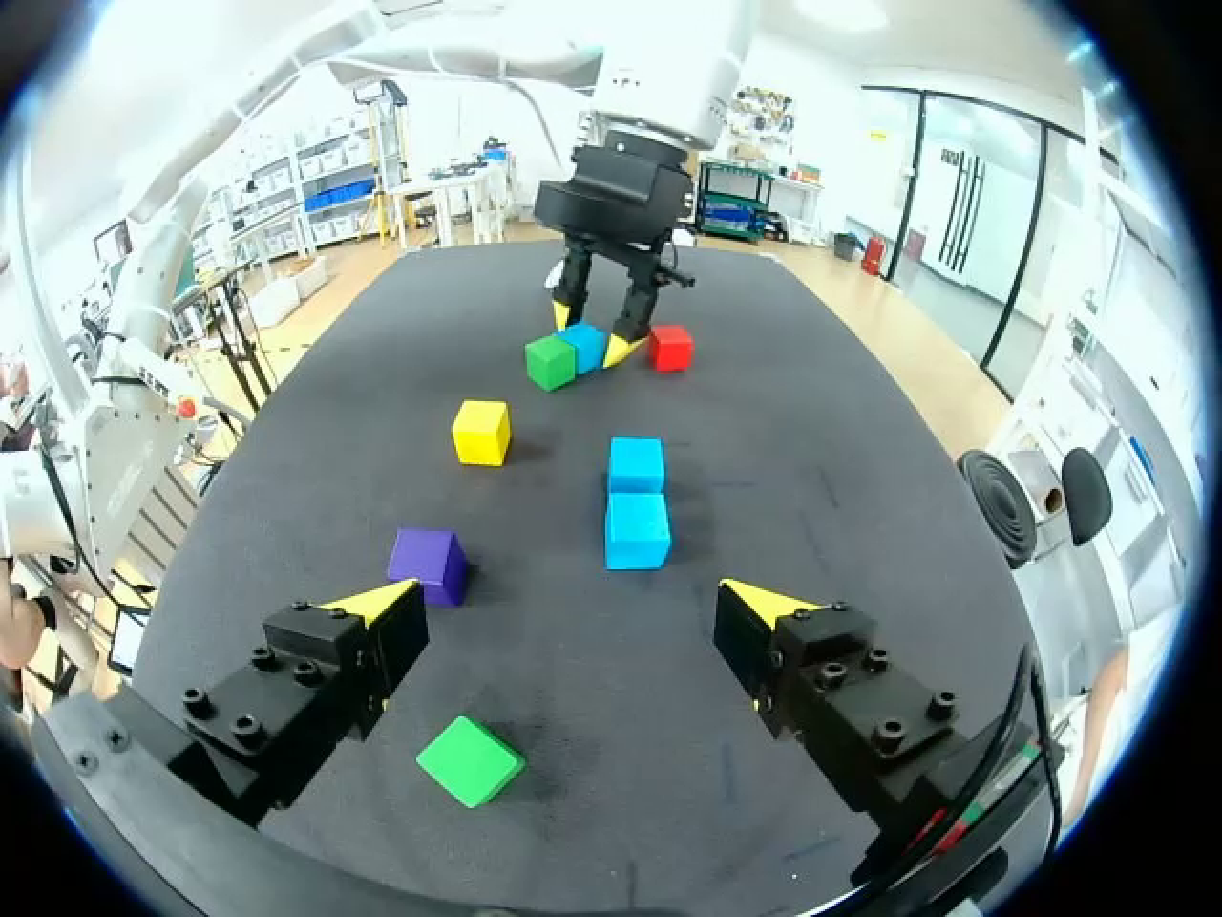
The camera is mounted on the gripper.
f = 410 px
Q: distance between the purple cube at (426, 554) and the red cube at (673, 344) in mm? About 254 mm
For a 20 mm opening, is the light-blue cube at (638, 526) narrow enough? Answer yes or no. No
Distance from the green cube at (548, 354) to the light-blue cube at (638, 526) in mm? About 167 mm
